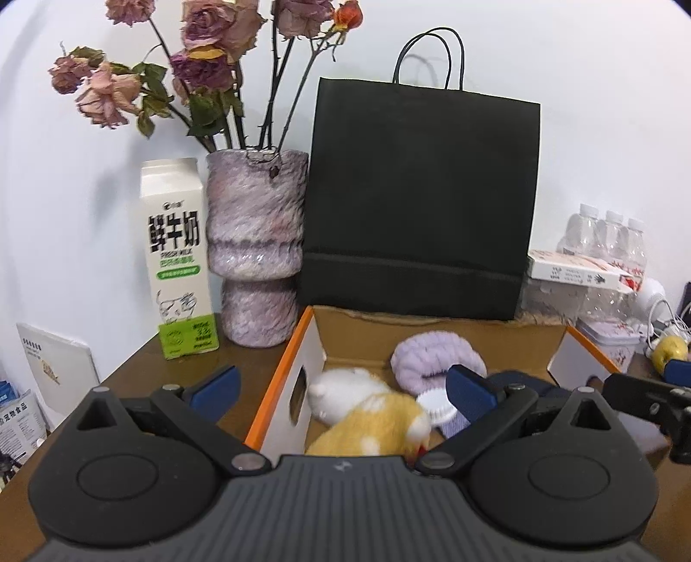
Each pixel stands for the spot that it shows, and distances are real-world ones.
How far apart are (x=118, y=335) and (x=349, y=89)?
2.092 ft

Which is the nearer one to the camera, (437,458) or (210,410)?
(437,458)

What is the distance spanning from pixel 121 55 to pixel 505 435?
2.380 ft

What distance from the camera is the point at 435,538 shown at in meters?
0.04

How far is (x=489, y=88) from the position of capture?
1.197ft

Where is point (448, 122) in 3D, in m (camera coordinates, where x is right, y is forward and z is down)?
(0.111, 0.297, -0.175)

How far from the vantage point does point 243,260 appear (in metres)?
0.34

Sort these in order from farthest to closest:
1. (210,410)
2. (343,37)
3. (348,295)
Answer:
(348,295)
(343,37)
(210,410)

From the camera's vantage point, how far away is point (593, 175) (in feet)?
1.25

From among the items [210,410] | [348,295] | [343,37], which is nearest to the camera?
[210,410]

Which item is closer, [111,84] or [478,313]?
[111,84]

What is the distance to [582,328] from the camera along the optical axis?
0.37 meters

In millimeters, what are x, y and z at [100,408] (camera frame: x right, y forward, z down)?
(-74, 72, 37)

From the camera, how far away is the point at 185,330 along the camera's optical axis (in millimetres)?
351

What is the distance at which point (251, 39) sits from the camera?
22.4 cm

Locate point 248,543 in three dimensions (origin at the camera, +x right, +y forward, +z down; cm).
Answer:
(-1.5, 3.6, 3.9)

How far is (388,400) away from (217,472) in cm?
18.6

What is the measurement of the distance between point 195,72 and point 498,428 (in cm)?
32.5

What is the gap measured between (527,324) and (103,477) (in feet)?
1.31

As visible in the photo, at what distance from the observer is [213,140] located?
0.33 meters

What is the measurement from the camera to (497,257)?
32.8 cm

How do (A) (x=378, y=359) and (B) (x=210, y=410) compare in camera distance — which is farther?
(A) (x=378, y=359)

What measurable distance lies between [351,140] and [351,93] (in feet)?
0.18
